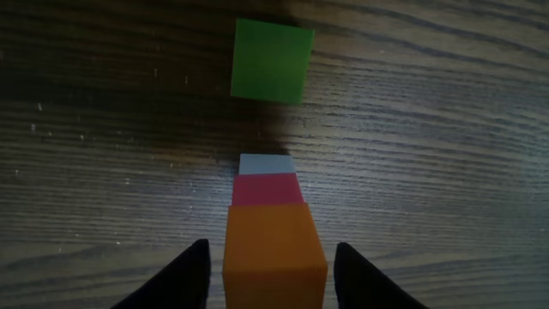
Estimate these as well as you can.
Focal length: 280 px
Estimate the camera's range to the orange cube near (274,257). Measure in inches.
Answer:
About 2.9 in
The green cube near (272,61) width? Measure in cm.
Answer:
About 2.6 cm
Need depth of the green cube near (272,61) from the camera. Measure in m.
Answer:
About 0.095 m
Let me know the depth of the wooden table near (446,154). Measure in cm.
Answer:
About 14.8 cm
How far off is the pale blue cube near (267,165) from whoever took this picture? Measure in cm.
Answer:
About 13.0 cm
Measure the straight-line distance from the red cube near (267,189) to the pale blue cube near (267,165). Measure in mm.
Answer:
About 28 mm
